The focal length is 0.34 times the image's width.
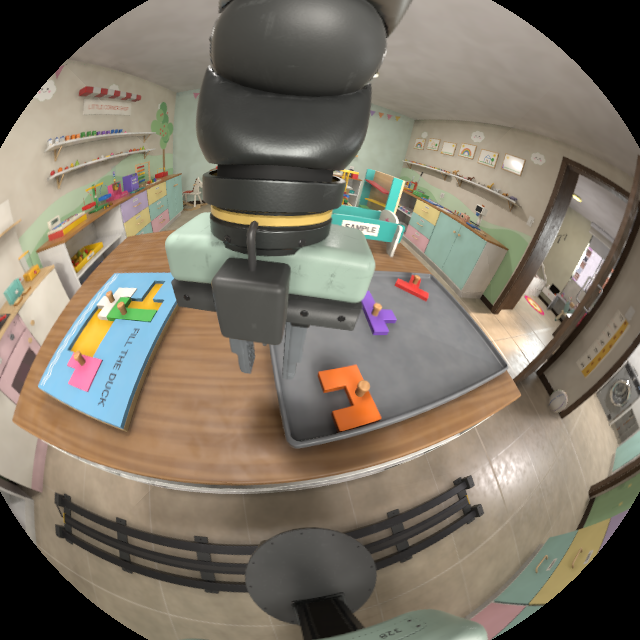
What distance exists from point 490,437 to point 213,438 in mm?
1576

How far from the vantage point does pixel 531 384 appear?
1333mm

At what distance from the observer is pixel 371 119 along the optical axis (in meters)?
2.735

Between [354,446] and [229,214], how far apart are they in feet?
0.818

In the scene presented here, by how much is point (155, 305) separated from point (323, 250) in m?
0.359

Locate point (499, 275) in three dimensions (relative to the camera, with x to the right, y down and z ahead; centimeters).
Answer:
(213.9, -53.0, 195.5)

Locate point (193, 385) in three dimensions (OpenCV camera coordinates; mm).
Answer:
(-162, 84, 239)

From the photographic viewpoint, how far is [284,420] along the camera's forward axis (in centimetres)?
21.6

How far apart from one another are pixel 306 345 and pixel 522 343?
281.4 cm

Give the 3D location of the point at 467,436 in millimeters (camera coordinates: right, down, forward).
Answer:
(890, 703, 979)

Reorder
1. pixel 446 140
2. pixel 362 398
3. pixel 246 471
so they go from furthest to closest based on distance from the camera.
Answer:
pixel 446 140 → pixel 362 398 → pixel 246 471

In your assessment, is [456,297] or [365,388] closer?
[365,388]

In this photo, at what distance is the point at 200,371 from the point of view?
0.256 meters

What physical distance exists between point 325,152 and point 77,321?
1.607ft

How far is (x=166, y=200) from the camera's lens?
82.90 inches

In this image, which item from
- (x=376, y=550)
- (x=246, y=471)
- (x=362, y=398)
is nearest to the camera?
(x=246, y=471)

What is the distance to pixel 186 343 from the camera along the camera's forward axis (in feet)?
0.927

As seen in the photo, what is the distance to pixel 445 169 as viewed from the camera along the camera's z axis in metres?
2.461

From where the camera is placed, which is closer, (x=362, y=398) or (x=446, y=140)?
(x=362, y=398)

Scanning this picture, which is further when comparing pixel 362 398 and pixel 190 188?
pixel 190 188

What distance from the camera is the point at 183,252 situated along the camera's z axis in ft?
0.300

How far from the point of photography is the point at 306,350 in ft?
1.010

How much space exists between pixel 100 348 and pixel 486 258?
9.025ft
